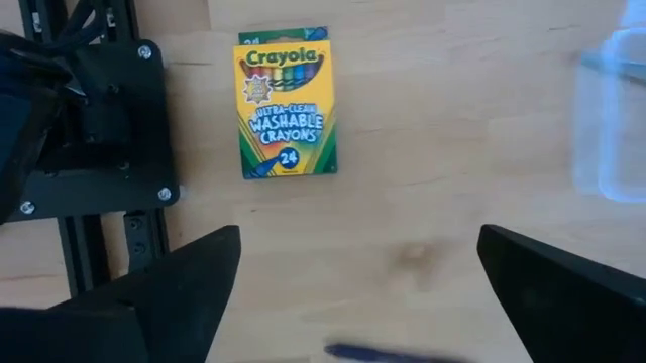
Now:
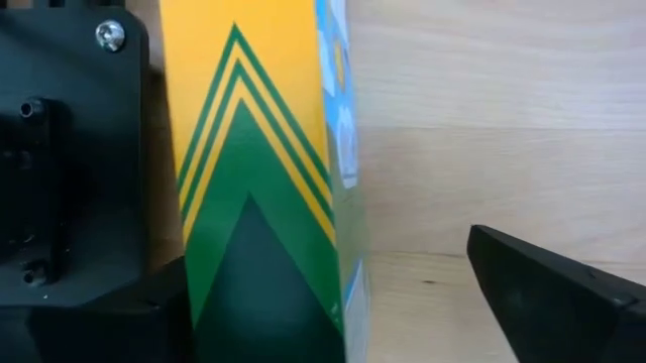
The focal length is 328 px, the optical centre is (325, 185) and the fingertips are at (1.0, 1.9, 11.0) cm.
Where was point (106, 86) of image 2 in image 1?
[142, 73]
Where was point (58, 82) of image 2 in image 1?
[121, 74]
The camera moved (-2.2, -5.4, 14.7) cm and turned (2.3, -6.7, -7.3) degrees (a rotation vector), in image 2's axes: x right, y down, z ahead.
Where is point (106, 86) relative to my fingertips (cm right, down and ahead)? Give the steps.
Same point in image 1: (142, 73)
Lens distortion: small
Corrected for the turn = (142, 73) rotated by (-2.3, 6.7, 7.3) degrees = (205, 74)
Disparity in x = 205 - 106 = 99 px
Pixels from centre = 205 - 325 = -120 px
Depth = (focal length * move right - pixels from centre * move ahead) / disparity = (328 * (-2.2) - (-120) * 14.7) / 99 = (-721.6 - (-1764)) / 99 = 1042.4 / 99 = 10.5 cm
Right of the camera = (x - centre x) * depth / focal length = (106 - 325) * 10.5 / 328 = -7.0 cm
Down from the camera = (y - centre y) * depth / focal length = (86 - 185) * 10.5 / 328 = -3.2 cm
From the fingertips = (right, down, depth) - fingertips = (-7.0, -3.2, 10.5) - (1.0, 1.9, 11.0) = (-8.0, -5.1, -0.5) cm
Would closing now pinch that exact spot? no
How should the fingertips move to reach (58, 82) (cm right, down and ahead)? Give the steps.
Same point in image 1: (121, 74)
Lens distortion: small
Corrected for the turn = (121, 74) rotated by (-2.3, 6.7, 7.3) degrees = (186, 74)
Disparity in x = 186 - 58 = 128 px
Pixels from centre = 186 - 325 = -139 px
Depth = (focal length * move right - pixels from centre * move ahead) / disparity = (328 * (-2.2) - (-139) * 14.7) / 128 = (-721.6 - (-2043.3)) / 128 = 1321.7 / 128 = 10.3 cm
Right of the camera = (x - centre x) * depth / focal length = (58 - 325) * 10.3 / 328 = -8.4 cm
Down from the camera = (y - centre y) * depth / focal length = (82 - 185) * 10.3 / 328 = -3.2 cm
From the fingertips = (right, down, depth) - fingertips = (-8.4, -3.2, 10.3) - (1.0, 1.9, 11.0) = (-9.4, -5.1, -0.7) cm
Would closing now pinch that exact spot? no
